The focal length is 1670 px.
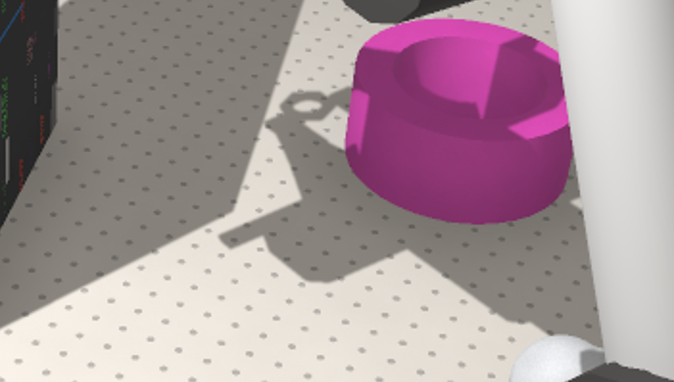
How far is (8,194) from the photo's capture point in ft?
2.502

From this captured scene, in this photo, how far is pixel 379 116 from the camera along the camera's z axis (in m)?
0.795

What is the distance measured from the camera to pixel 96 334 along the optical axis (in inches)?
27.93

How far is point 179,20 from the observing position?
93.2 centimetres

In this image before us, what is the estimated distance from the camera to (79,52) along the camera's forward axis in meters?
0.892

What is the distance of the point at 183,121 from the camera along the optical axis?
849mm
